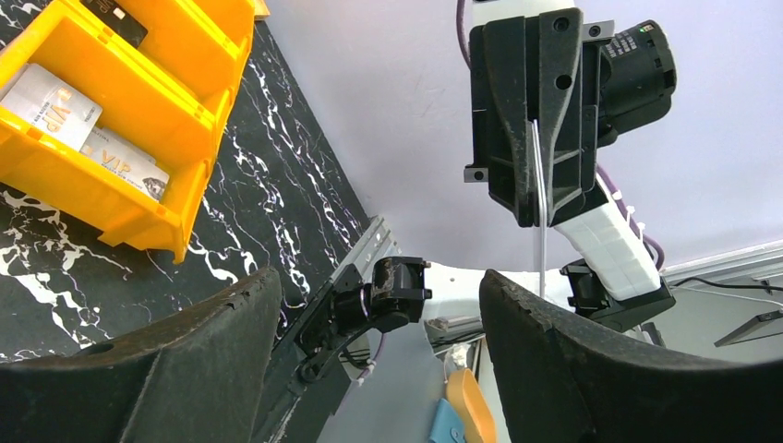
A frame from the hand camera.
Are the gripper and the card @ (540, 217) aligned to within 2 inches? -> no
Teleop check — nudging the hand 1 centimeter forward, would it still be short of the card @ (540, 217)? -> yes
